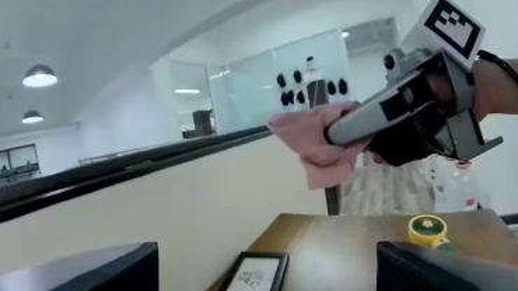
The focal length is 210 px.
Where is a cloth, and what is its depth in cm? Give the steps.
Location: (329, 164)
Edges: (310, 109), (335, 185)
Span in pixels = √((335 - 310)² + (185 - 109)²) = 80 px
Real span ≈ 7.6 cm
Distance = focal length · real span / span in pixels = 210 · 7.6 / 80 = 19.9 cm
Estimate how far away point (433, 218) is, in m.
0.37
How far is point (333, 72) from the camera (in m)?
3.24
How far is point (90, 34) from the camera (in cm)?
285.6
